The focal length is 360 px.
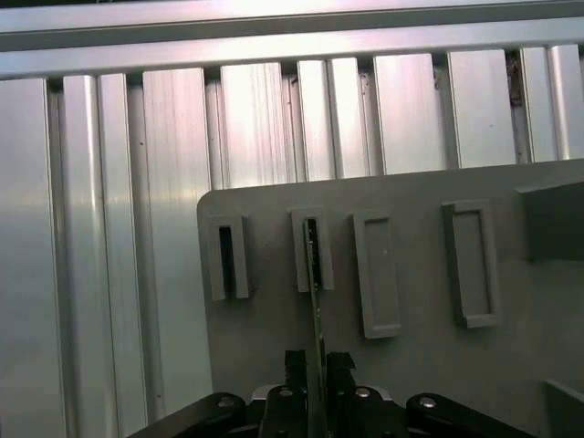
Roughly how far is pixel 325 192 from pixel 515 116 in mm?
114

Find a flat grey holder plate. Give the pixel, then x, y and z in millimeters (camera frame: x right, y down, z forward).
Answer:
[421, 365], at (63, 68, 174)

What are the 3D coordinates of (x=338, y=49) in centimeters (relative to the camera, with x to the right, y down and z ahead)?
(2.5, -9.1, 18.8)

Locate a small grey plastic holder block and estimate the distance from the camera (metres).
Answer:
(299,260), 0.160 metres

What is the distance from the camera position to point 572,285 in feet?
0.59

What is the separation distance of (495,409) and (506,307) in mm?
50

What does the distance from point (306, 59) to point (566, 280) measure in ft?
0.57

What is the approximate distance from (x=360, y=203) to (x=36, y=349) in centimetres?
17.4

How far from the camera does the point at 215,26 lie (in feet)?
0.61

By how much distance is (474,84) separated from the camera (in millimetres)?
189

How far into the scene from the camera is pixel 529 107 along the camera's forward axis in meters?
0.19

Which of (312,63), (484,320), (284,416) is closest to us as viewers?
(284,416)

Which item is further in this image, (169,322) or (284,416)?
(169,322)

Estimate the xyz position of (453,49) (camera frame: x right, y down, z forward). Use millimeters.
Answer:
(87, -93, 190)

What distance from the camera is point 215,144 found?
18.5 centimetres

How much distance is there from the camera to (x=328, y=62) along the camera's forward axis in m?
0.19

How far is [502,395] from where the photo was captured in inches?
6.89

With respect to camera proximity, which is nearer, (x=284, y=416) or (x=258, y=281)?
(x=284, y=416)

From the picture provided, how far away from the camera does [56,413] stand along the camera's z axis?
0.17 m
